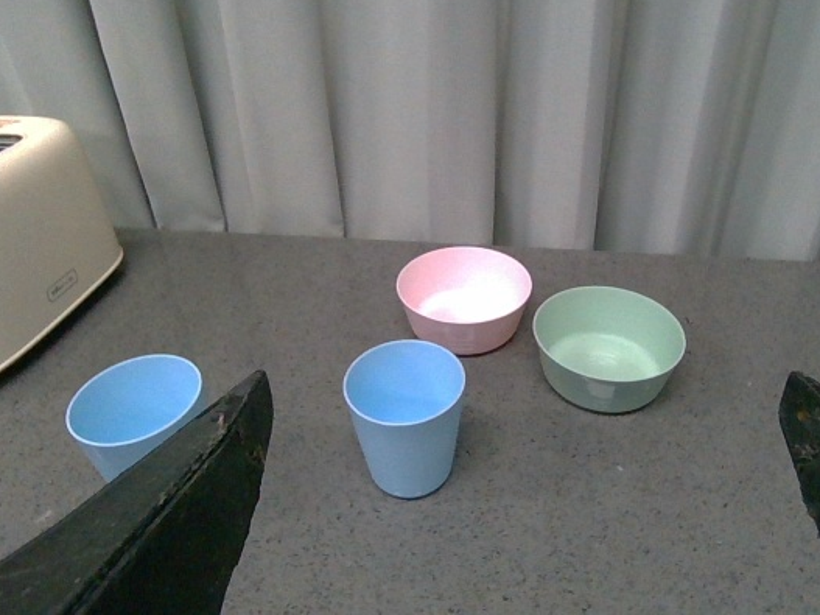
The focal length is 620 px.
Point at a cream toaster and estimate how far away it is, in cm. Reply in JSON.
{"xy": [42, 248], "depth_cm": 53.6}
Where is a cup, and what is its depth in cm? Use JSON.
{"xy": [405, 385], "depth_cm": 43.1}
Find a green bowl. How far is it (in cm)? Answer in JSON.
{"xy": [612, 346], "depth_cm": 53.5}
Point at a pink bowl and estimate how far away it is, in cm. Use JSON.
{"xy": [464, 295], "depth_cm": 60.2}
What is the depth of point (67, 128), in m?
0.565
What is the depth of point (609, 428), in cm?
46.0
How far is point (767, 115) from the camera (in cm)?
64.0
